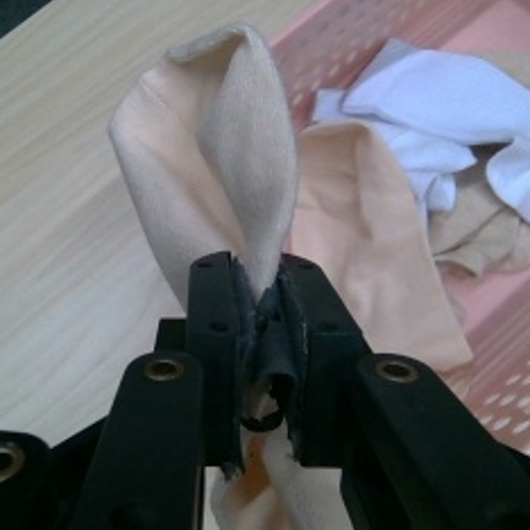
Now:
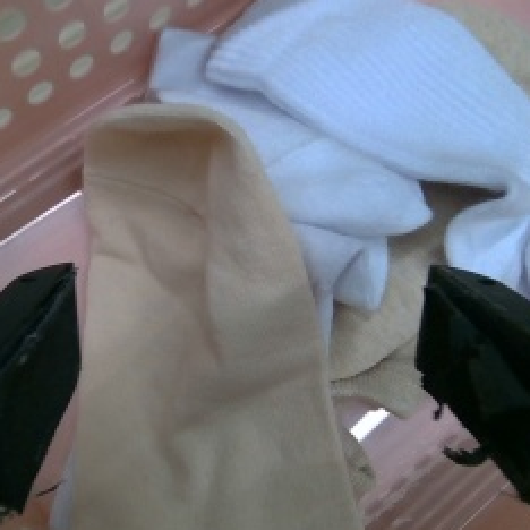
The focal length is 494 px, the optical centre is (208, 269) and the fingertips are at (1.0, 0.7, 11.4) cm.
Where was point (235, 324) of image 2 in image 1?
[377, 219]
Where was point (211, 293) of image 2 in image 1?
[363, 205]
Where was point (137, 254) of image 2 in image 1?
[316, 205]
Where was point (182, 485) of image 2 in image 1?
[356, 310]
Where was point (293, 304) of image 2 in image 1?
[405, 204]
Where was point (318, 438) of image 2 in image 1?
[426, 276]
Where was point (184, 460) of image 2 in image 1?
[355, 298]
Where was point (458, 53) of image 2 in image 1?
[487, 77]
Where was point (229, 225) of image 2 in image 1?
[369, 170]
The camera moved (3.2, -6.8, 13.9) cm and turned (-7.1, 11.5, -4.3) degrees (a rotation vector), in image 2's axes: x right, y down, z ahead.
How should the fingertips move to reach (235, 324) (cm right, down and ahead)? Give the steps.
In image 1: (377, 219)
Lens distortion: small
With the camera's turn undone = (377, 219) rotated by (7.1, -11.5, 4.3) degrees = (279, 169)
Parallax in y = 169 − 324 = -155 px
Pixels from centre = 169 − 269 = -100 px
Depth = (focal length × move down − pixels from centre × move ahead) / parallax = (494 × (-6.8) − (-100) × 13.9) / (-155) = (-3359.2 − (-1390)) / (-155) = -1969.2 / (-155) = 12.7 cm
Right of the camera = (x − centre x) × depth / focal length = (235 − 208) × 12.7 / 494 = 0.7 cm
Down from the camera = (y − centre y) × depth / focal length = (324 − 269) × 12.7 / 494 = 1.4 cm
From the fingertips = (right, down, depth) − fingertips = (0.7, 1.4, 12.7) − (1.0, 0.7, 11.4) = (-0.3, 0.7, 1.3) cm
Would closing now pinch that exact spot? maybe
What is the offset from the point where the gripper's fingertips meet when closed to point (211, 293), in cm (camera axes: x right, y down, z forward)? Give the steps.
In image 1: (363, 205)
Lens distortion: small
With the camera's turn undone = (363, 205) rotated by (7.1, -11.5, 4.3) degrees = (268, 153)
Parallax in y = 153 − 293 = -140 px
Pixels from centre = 153 − 269 = -116 px
Depth = (focal length × move down − pixels from centre × move ahead) / parallax = (494 × (-6.8) − (-116) × 13.9) / (-140) = (-3359.2 − (-1612.4)) / (-140) = -1746.8 / (-140) = 12.5 cm
Right of the camera = (x − centre x) × depth / focal length = (211 − 208) × 12.5 / 494 = 0.1 cm
Down from the camera = (y − centre y) × depth / focal length = (293 − 269) × 12.5 / 494 = 0.6 cm
From the fingertips = (right, down, depth) − fingertips = (0.1, 0.6, 12.5) − (1.0, 0.7, 11.4) = (-0.9, -0.1, 1.1) cm
Would closing now pinch that exact spot? maybe
